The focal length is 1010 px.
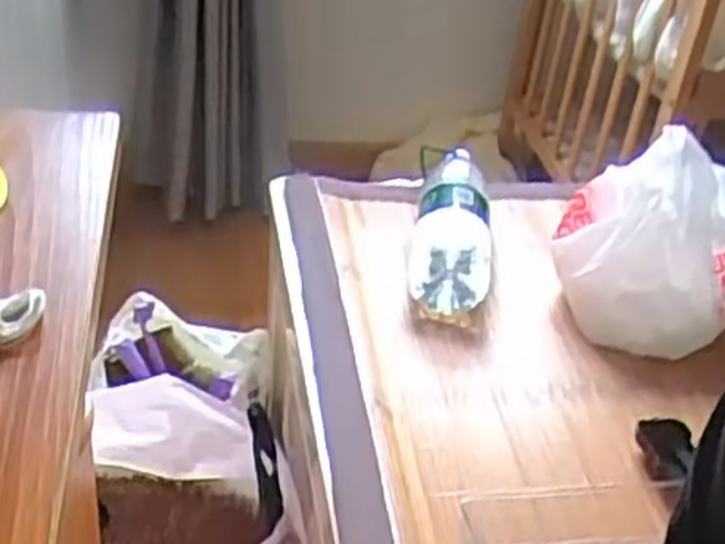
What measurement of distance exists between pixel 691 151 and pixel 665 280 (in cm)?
14.6

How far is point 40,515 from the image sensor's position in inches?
13.49

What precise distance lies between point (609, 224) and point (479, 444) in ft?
0.948

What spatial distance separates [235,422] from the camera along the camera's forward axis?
1.107 metres

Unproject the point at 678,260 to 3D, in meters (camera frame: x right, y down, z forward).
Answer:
(0.318, -0.012, 1.019)

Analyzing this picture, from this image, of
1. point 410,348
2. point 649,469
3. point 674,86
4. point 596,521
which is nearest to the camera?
point 596,521

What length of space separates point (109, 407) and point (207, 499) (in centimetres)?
18.7

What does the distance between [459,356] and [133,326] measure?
48.8 cm

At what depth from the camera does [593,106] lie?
5.308 feet

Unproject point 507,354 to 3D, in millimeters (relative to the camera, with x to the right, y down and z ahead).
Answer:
(151, 86, 1046)

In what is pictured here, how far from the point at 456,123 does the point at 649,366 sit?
123.2cm

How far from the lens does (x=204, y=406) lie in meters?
1.121

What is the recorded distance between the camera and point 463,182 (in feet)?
3.823

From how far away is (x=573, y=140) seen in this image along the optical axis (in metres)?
1.704

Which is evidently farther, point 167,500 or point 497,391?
point 167,500

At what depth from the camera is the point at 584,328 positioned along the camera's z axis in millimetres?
1060

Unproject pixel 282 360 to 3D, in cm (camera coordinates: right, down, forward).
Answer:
(-11.0, 12.1, 136.8)

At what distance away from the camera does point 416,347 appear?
1031mm

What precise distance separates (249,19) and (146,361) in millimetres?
487

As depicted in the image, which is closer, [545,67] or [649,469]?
[649,469]

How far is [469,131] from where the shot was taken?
6.770ft

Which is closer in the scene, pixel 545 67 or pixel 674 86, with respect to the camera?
pixel 674 86

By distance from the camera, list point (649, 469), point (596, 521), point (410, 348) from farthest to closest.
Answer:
1. point (410, 348)
2. point (649, 469)
3. point (596, 521)
